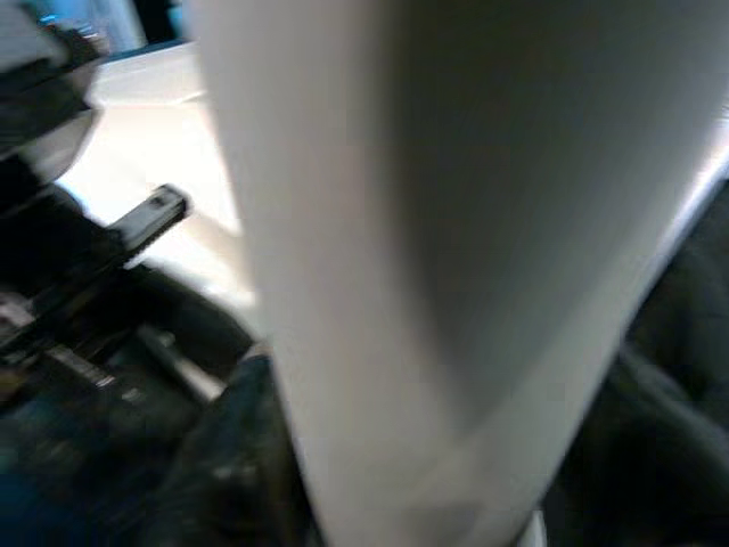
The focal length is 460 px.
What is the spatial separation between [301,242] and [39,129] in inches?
2.72

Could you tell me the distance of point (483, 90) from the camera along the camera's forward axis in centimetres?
4.7

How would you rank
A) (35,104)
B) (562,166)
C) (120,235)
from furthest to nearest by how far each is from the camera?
(120,235), (35,104), (562,166)

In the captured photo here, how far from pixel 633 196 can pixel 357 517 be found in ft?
0.177

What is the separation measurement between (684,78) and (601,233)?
0.019 meters

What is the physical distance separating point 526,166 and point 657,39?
0.017 m

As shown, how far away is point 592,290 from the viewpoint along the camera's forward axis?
6.3cm

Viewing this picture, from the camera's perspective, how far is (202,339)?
0.159m

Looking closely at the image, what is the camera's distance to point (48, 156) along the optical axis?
0.100 meters

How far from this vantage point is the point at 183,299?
162mm

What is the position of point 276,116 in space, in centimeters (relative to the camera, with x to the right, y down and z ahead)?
(-1.0, -1.7, 5.2)

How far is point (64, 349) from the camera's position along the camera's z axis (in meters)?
0.136

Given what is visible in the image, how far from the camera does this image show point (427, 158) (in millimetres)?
51

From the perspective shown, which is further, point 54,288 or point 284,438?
point 54,288

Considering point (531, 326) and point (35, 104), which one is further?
point (35, 104)

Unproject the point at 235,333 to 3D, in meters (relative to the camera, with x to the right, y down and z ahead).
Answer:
(-0.046, 0.023, 0.163)

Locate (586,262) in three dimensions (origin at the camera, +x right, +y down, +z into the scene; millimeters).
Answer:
(29, -1, 59)

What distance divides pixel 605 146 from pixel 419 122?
2.1 centimetres

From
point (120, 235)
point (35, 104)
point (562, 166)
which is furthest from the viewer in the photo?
point (120, 235)

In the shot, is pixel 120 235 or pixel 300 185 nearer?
pixel 300 185

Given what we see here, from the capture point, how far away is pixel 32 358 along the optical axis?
13.2cm

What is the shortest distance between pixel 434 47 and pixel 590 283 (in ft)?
0.123

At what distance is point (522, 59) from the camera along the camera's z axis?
4.6cm
